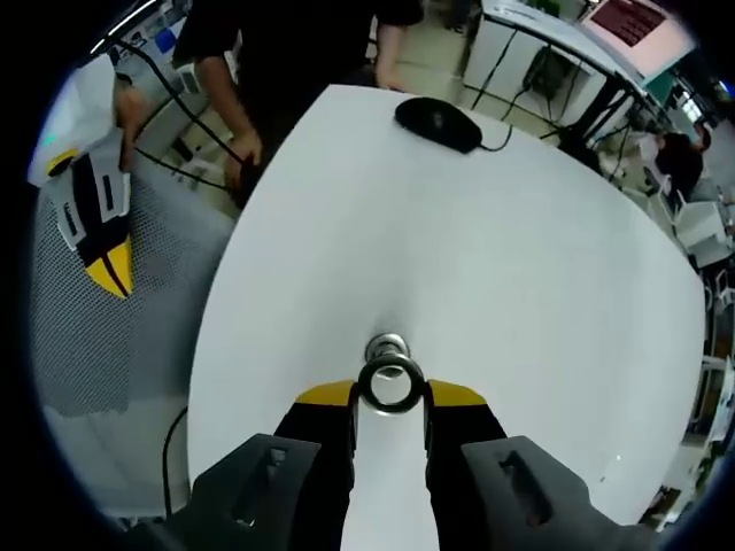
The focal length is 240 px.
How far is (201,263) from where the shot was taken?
0.214 m

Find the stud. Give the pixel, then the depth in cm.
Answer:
(388,347), 19.1 cm

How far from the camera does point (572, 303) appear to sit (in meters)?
0.218

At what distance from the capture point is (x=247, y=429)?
0.182 meters

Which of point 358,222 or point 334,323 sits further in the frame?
point 358,222

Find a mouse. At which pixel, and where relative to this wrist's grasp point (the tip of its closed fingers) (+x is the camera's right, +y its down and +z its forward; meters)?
(436, 122), offset (0.057, -0.244, 0.122)

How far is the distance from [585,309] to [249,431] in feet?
1.306

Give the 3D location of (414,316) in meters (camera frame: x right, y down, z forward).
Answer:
(0.029, 0.036, 0.214)

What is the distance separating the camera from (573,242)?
23.6 centimetres

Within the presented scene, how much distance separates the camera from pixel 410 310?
0.215m

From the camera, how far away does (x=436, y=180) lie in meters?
0.249

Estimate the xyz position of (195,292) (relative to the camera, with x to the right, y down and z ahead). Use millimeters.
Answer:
(-209, 18, 216)

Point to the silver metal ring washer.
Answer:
(389,386)

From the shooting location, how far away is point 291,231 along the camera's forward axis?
232 mm

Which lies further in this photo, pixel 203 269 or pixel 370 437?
pixel 203 269

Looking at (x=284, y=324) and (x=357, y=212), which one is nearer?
(x=284, y=324)

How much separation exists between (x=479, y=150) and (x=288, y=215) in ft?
0.800

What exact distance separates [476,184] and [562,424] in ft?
0.994

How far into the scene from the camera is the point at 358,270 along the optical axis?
0.223 meters
